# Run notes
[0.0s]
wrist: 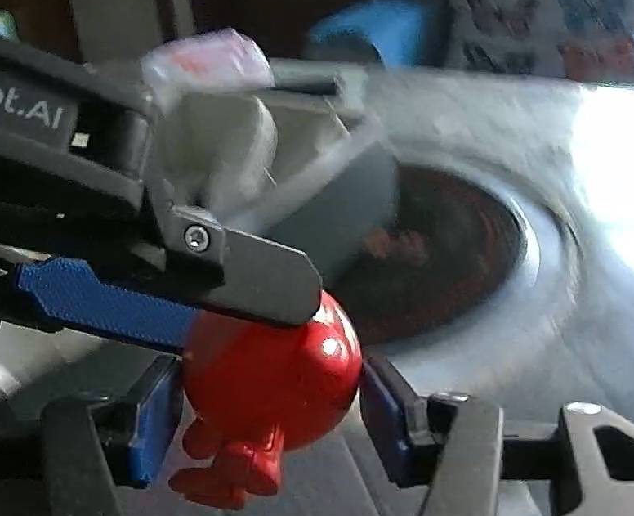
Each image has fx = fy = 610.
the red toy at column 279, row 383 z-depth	126 millimeters
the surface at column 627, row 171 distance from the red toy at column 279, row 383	393 millimeters
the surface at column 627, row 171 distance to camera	420 millimeters
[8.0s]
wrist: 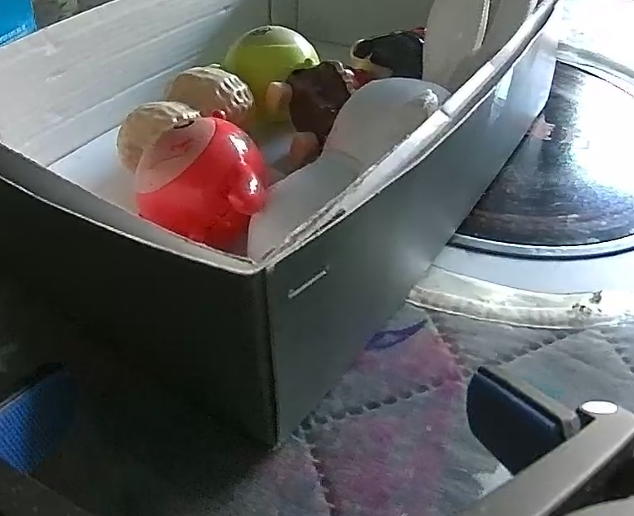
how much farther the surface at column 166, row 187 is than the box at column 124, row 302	38 millimeters
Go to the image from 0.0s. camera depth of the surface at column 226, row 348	129 millimeters
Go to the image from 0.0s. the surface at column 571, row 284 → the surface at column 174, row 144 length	310 millimeters
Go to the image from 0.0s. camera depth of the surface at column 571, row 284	320 millimeters
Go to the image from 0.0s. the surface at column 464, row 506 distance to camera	68 millimeters
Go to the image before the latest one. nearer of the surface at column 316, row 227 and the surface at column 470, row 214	the surface at column 316, row 227
